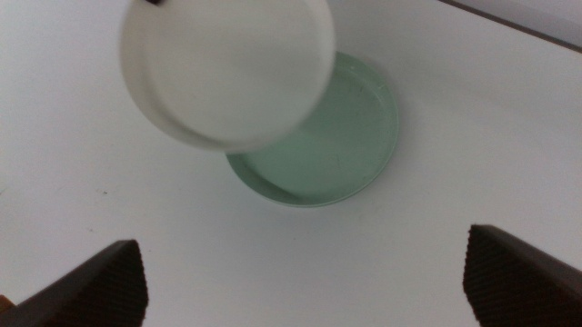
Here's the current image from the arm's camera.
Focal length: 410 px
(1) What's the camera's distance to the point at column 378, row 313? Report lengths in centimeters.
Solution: 36.7 cm
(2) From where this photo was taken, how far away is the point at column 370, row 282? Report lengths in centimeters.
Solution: 37.7 cm
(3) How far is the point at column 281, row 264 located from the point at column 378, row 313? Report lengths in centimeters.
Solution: 9.8 cm
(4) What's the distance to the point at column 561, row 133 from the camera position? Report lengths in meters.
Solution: 0.405 m
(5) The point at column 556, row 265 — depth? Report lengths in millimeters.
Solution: 90 mm
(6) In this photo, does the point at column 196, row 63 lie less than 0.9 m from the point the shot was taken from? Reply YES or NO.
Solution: YES
